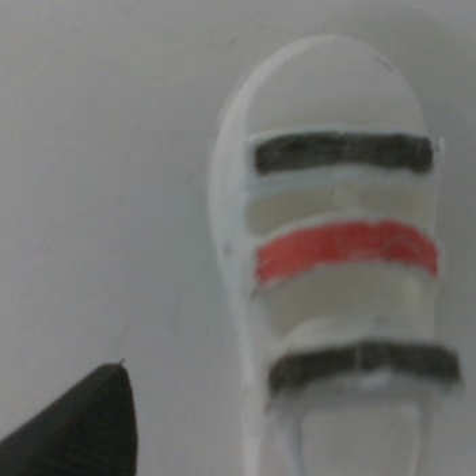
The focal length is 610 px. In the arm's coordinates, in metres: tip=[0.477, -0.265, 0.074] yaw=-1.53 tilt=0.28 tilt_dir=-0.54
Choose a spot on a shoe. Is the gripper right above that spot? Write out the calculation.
Shoe: pixel (338, 258)
Where the gripper would land: (317, 370)
Error right in the picture ≈ 0.007 m
Error up in the picture ≈ 0.023 m
Picture right, in the arm's axes = (cos(yaw), sin(yaw)) = (cos(-1.53), sin(-1.53)) = (0.041, -0.999)
Picture up, in the arm's axes = (-sin(yaw), cos(yaw)) = (0.999, 0.041)
Move = error right × picture right + error up × picture up = 0.007 × (0.041, -0.999) + 0.023 × (0.999, 0.041) = (0.023, -0.006) m
Target = tip + move = (0.477, -0.265) + (0.023, -0.006) = (0.500, -0.271) m
Length of the move = √(0.023² + (-0.006)²) = 0.024 m
Lined up (within 0.02 m)? 0.024 ≥ 0.02, so no
